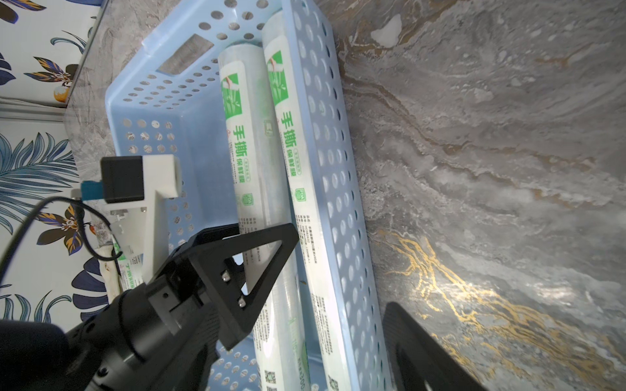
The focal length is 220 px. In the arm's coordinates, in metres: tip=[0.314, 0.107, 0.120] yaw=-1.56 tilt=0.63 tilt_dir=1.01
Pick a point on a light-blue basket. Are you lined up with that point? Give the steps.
Light-blue basket: pixel (164, 109)
Going straight down, the gripper lands at: (357, 255)
Gap right in the picture ~ -0.264 m
Gap up in the picture ~ 0.121 m
Picture right, in the arm's axes = (cos(yaw), sin(yaw)) = (cos(-1.56), sin(-1.56)) = (0.011, -1.000)
Picture up, in the arm's axes = (-sin(yaw), cos(yaw)) = (1.000, 0.011)
Move = gap right * picture right + gap up * picture up = -0.264 * (0.011, -1.000) + 0.121 * (1.000, 0.011) = (0.118, 0.265) m
Goal = tip + move = (0.314, 0.107) + (0.118, 0.265) = (0.432, 0.372) m
Length of the move = sqrt(0.118**2 + 0.265**2) = 0.290 m
Lined up (within 0.02 m)? 0.290 >= 0.02, so no
